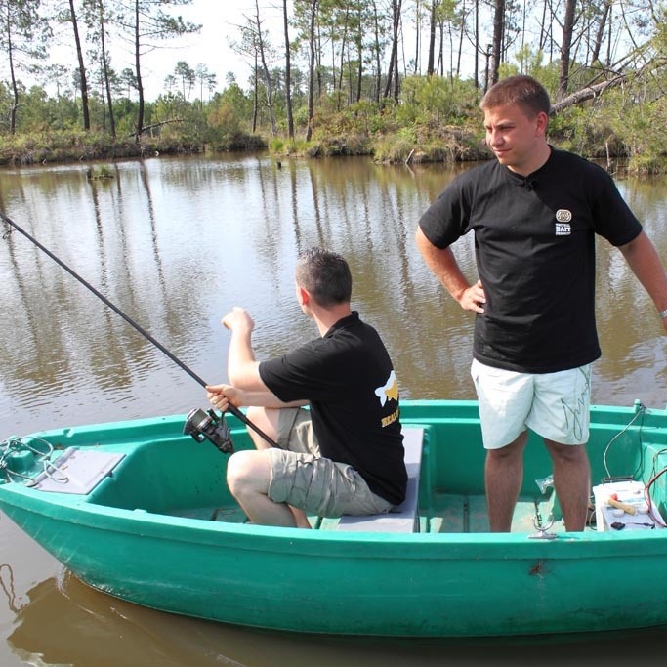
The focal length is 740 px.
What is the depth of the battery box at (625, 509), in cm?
293.6
